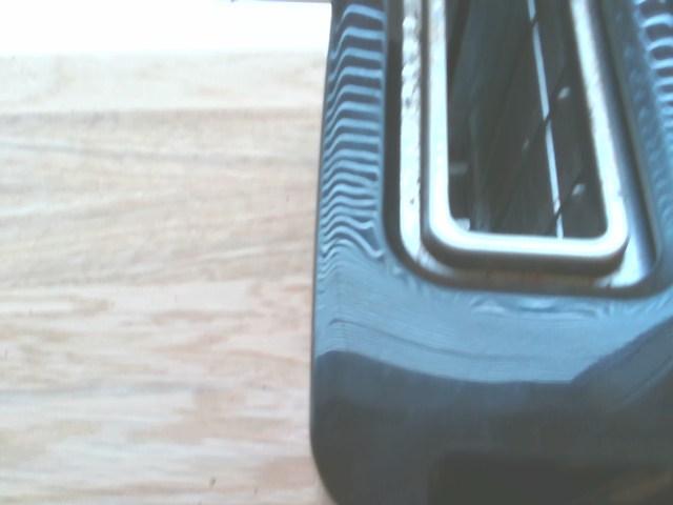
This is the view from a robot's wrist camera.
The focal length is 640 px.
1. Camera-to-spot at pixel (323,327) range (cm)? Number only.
11.3
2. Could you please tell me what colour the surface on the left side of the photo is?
It is a pale tan colour.
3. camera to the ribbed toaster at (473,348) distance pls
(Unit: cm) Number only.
11.2
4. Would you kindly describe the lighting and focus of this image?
Bright, washed out and slightly blurry.
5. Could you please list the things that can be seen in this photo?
A dark, glossy toaster with a metal-rimmed slot and a light wooden surface are in view.
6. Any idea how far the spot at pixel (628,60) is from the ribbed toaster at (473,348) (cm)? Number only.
8.3
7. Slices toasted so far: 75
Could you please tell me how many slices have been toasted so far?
So far, 75 slices have been toasted.
